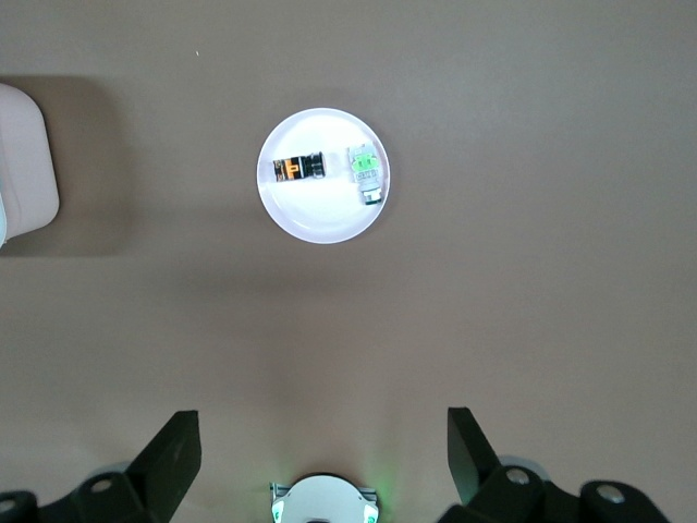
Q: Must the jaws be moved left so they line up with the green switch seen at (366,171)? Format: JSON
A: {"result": false}
